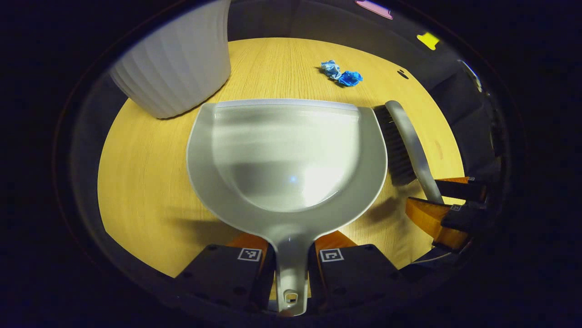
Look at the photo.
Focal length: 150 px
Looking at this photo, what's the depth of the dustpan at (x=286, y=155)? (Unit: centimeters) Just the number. 14.8
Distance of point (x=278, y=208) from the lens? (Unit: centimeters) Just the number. 13.6
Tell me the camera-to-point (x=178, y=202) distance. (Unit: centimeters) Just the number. 13.4
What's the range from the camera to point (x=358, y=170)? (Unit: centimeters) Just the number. 14.4
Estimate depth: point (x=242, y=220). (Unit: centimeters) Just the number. 10.7
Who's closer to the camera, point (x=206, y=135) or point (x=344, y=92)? point (x=206, y=135)
